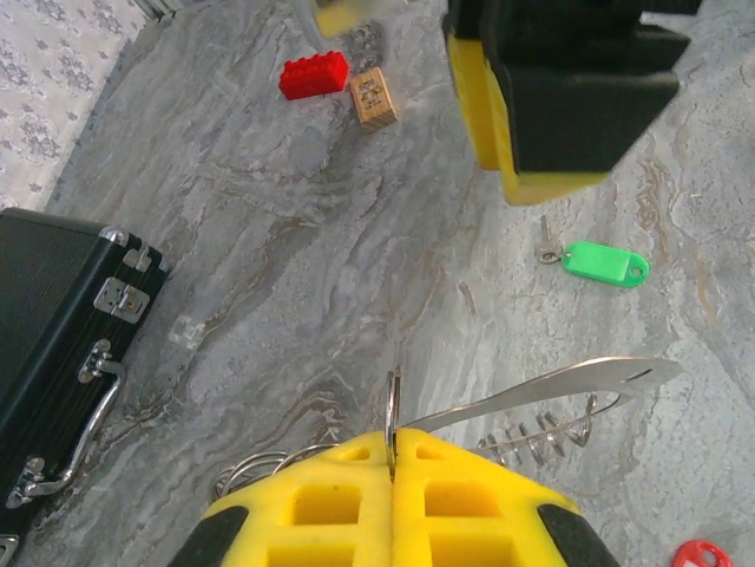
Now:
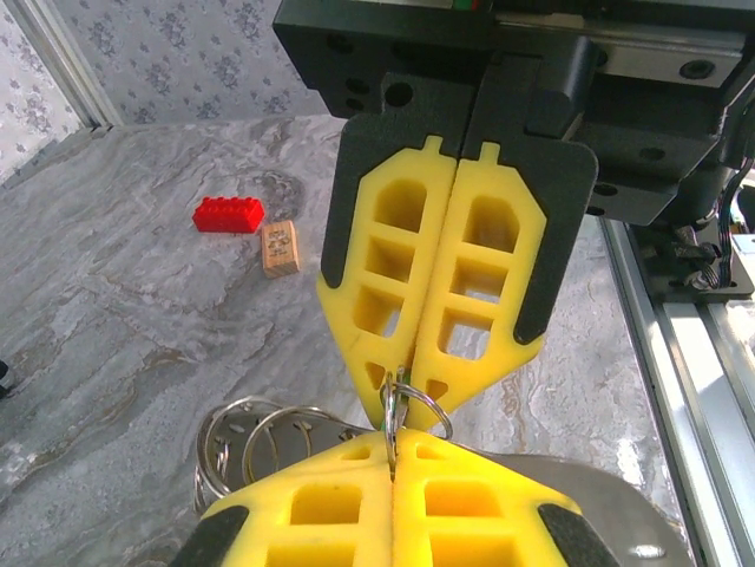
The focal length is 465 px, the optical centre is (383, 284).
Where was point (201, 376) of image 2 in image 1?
[324, 237]
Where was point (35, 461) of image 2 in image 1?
[206, 327]
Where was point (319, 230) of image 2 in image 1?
[409, 73]
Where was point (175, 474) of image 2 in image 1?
[322, 323]
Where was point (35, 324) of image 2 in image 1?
[170, 215]
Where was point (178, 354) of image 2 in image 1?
[299, 221]
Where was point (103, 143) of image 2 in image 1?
[172, 32]
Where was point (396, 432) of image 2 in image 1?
on the gripper
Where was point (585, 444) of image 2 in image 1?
[740, 246]
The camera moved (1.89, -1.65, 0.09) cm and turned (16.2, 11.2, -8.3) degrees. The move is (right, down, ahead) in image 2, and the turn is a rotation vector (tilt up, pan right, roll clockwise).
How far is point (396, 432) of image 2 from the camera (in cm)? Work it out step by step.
Same point in image 1: it moves with the camera, so can't triangulate
Depth ≈ 8.8 cm
